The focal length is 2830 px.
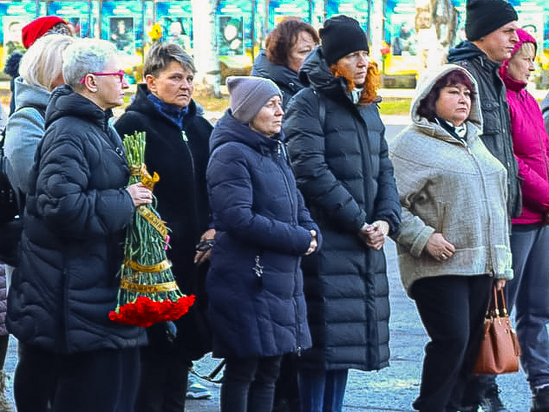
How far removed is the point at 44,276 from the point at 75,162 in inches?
17.5

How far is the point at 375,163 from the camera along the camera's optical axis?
41.6 ft

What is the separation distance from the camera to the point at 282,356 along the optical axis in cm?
1241

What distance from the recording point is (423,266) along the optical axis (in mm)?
12778

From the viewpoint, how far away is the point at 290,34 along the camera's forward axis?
14.0 meters

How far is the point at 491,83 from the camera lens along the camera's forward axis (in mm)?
13725

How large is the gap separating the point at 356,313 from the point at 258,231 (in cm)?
100

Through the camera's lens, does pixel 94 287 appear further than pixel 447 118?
No

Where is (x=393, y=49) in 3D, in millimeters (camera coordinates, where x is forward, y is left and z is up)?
(67664, -2836, 3727)

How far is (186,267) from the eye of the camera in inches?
489

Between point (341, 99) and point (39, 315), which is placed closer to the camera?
point (39, 315)

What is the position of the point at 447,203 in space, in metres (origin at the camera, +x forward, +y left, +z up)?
(12.86, -0.79, 0.01)

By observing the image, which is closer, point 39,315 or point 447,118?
point 39,315

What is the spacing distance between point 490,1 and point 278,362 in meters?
2.85

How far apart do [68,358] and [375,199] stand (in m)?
2.29

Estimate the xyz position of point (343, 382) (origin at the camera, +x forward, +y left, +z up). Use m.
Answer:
(12.53, -0.30, -0.78)

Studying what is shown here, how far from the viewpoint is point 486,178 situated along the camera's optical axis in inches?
508

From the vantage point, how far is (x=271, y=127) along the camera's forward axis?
11.9 metres

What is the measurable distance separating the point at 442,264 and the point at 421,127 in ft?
2.33

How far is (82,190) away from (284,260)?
1462 mm

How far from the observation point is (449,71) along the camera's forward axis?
42.4 ft
